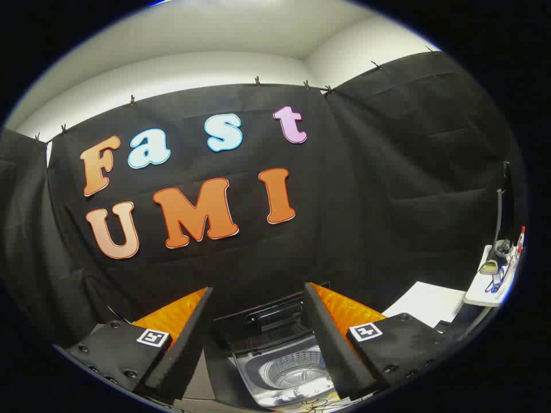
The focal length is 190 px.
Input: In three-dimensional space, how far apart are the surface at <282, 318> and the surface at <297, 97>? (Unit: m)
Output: 1.365
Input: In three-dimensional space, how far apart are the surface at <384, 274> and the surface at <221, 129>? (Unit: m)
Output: 1.458
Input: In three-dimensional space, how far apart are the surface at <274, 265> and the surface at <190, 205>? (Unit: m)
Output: 0.570
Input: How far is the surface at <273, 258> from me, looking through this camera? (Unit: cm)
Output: 98.0
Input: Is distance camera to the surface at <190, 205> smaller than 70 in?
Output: yes
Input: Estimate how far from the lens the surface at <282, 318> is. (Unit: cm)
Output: 44.7
